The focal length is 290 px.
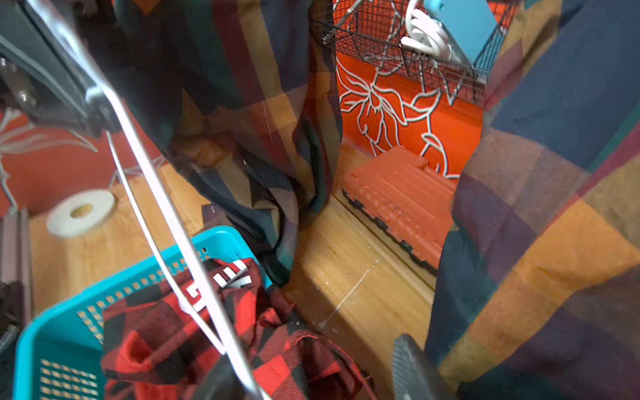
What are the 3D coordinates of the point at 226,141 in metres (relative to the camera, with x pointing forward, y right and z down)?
(0.429, -0.140, -0.083)

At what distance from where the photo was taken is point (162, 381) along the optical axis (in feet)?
0.992

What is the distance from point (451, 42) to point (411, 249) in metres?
0.308

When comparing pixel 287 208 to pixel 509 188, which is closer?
pixel 509 188

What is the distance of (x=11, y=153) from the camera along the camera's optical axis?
0.581 meters

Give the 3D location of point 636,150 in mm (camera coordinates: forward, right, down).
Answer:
(135, 152, -22)

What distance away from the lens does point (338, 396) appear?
26.6 centimetres

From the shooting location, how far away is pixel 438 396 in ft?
0.227

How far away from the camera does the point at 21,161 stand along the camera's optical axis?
59.8 cm

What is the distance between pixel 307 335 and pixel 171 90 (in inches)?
12.68

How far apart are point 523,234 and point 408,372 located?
20.7cm

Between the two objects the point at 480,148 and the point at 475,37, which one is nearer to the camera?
the point at 480,148

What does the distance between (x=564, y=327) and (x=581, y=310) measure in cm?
1.4

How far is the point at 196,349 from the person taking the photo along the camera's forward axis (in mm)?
325

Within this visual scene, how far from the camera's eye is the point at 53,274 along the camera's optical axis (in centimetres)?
52.4

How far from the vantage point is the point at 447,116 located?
0.574 metres

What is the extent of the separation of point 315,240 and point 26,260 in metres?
0.541

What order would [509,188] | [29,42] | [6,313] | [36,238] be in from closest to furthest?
1. [29,42]
2. [509,188]
3. [6,313]
4. [36,238]

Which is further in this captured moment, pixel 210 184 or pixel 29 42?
pixel 210 184

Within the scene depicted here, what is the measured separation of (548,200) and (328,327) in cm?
33.8

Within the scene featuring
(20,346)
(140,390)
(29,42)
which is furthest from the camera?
(20,346)

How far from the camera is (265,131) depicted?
17.67 inches

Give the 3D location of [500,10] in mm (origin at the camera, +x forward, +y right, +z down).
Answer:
(413, 268, -263)
